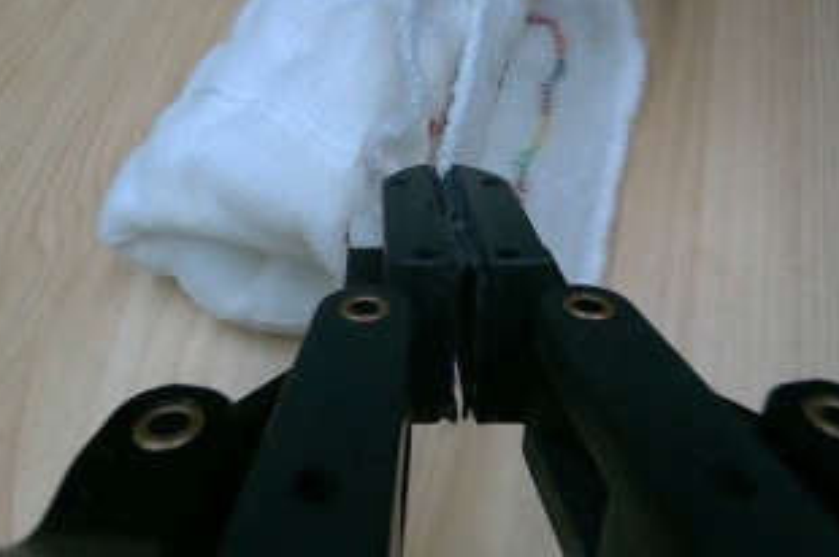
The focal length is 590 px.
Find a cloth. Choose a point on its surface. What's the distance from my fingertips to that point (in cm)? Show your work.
Where the fingertips would meet: pixel (426, 207), depth ≈ 10.8 cm
Cloth: pixel (418, 50), depth ≈ 11.5 cm
Ahead = object depth − fingertip depth = 11.5 − 10.8 = 0.7 cm
Right of the fingertips ≈ -0.1 cm
Down from the fingertips ≈ -3.1 cm
Straight-line distance = √(ahead² + right² + down²) = √(0.7² + (-0.1)² + (-3.1)²) = 3.2 cm
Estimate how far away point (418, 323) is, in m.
0.083
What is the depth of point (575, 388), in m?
0.066
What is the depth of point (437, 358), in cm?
8.4
